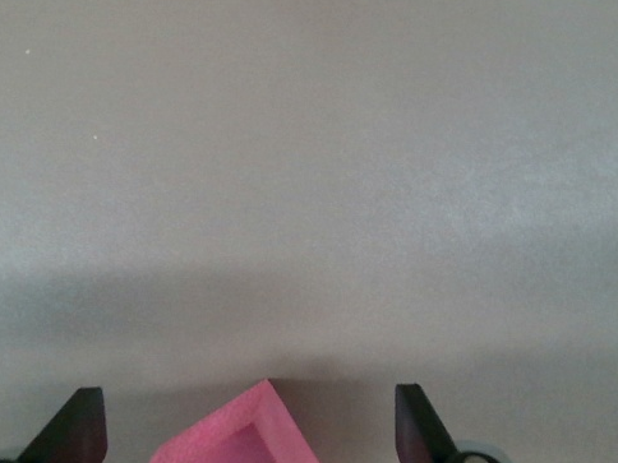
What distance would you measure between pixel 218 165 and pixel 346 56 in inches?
3.19

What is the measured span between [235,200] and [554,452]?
184mm

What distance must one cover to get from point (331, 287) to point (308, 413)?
5.9 cm

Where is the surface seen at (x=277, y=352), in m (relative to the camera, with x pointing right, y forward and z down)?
(-0.015, 0.232, 0.056)

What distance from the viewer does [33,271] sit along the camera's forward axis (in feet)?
0.769

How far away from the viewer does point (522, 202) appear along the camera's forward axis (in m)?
0.234

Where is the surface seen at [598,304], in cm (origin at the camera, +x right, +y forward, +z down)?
(13.1, 23.1, 3.3)

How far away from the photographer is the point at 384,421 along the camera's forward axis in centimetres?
23.0

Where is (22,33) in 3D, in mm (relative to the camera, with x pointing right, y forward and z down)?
(-146, 239, -101)

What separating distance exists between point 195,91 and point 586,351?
21.9 centimetres

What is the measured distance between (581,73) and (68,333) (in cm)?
27.5

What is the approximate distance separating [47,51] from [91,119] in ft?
0.141

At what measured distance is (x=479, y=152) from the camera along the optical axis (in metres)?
0.235

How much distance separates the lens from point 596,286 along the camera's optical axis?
23.2 cm

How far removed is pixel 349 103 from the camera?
0.775 feet

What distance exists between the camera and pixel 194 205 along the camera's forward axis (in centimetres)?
23.5

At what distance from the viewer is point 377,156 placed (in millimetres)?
235

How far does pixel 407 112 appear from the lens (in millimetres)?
236
